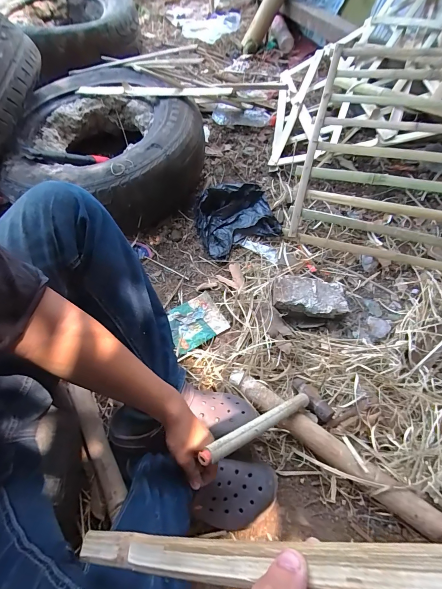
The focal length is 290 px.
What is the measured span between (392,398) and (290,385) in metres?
0.196

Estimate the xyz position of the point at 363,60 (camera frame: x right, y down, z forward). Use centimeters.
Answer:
(46.0, -75.7, 91.6)

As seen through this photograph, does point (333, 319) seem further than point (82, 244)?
Yes

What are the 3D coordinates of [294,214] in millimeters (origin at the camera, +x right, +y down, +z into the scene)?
(208, -226, 823)

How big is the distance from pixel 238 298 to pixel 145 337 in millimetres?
270

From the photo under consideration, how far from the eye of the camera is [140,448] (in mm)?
550

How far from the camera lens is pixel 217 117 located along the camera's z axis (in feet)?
3.438

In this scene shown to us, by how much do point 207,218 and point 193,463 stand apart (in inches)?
23.12

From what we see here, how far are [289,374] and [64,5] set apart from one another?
6.882ft

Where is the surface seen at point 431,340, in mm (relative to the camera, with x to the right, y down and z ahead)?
(452, 98, 629)

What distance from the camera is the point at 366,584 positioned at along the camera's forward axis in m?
0.131

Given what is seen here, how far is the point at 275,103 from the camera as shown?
3.782ft

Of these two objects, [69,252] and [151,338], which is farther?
[151,338]

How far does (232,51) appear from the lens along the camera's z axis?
1.379 m

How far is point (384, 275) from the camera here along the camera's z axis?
75.4cm

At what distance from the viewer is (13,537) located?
301 millimetres

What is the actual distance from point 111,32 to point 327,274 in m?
1.785

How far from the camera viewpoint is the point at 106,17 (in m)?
1.492

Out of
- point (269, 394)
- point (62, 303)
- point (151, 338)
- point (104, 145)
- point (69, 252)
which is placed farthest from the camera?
point (104, 145)

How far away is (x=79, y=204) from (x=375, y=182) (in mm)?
697

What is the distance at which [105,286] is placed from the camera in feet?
1.513

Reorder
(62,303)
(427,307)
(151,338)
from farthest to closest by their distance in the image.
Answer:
(427,307) → (151,338) → (62,303)

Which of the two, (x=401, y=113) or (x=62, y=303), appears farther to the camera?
(x=401, y=113)
